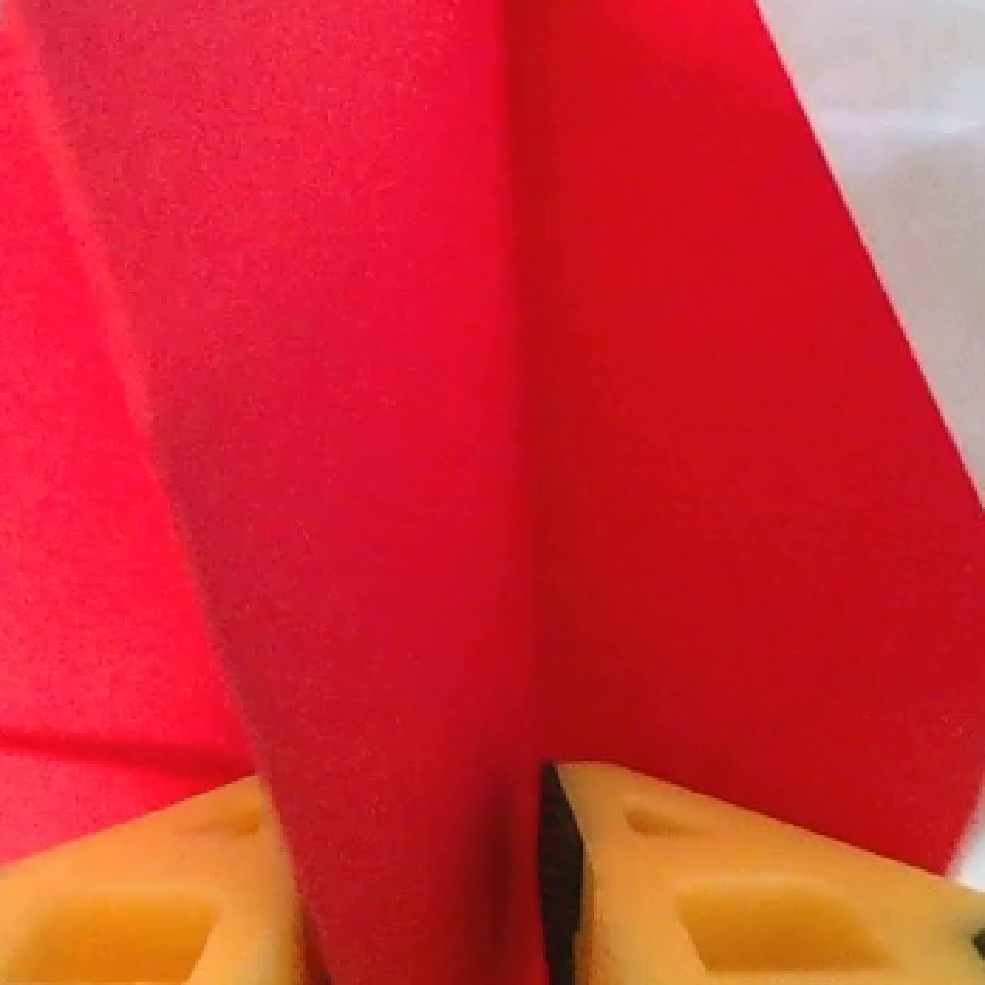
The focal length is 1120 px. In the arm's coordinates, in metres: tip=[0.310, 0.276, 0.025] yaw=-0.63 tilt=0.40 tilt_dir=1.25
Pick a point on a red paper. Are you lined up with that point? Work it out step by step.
Red paper: at (559, 539)
Going straight down, the gripper lands at: (449, 814)
Error right in the image ≈ 0.008 m
Error up in the image ≈ 0.021 m
Image right, in the arm's axes = (cos(yaw), sin(yaw)) = (cos(-0.63), sin(-0.63)) = (0.808, -0.589)
Image up, in the arm's axes = (-sin(yaw), cos(yaw)) = (0.589, 0.808)
Move = error right × image right + error up × image up = 0.008 × (0.808, -0.589) + 0.021 × (0.589, 0.808) = (0.019, 0.012) m
Goal = tip + move = (0.310, 0.276) + (0.019, 0.012) = (0.329, 0.288) m
Distance to move = √(0.019² + 0.012²) = 0.022 m
Lined up (within 0.02 m)? 0.022 ≥ 0.02, so no
